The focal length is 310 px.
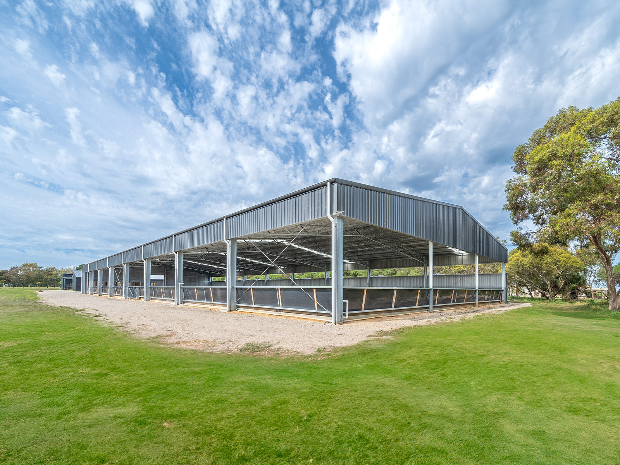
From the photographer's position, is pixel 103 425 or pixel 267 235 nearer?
pixel 103 425

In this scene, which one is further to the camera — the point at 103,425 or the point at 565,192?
the point at 565,192

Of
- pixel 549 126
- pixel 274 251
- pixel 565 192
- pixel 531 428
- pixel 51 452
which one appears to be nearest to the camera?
pixel 51 452

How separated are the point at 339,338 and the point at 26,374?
7.33 meters

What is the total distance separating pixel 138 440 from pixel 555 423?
4.79 m

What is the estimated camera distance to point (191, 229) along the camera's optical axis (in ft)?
81.0

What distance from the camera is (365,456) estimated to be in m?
3.00

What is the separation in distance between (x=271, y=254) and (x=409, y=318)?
18991 mm

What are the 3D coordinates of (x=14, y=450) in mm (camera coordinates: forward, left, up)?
(3074, 2935, -2162)

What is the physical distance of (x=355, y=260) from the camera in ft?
109

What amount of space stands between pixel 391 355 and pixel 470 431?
376cm

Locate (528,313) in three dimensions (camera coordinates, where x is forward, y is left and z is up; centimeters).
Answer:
(1802, -1272, -472)

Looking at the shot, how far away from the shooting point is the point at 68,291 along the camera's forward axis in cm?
6319

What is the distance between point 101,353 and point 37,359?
1.17 meters

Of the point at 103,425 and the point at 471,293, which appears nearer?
the point at 103,425

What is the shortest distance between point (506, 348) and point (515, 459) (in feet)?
19.5

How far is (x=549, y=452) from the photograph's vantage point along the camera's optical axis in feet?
10.1

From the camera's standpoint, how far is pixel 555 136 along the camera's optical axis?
19.5m

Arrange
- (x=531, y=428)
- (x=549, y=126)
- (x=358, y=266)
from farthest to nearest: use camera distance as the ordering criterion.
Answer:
(x=358, y=266)
(x=549, y=126)
(x=531, y=428)

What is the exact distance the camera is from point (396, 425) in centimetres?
363

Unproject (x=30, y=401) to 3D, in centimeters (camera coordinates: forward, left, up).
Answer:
(437, 395, -238)

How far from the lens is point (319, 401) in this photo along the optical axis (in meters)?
4.35

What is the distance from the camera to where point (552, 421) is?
3.77 metres
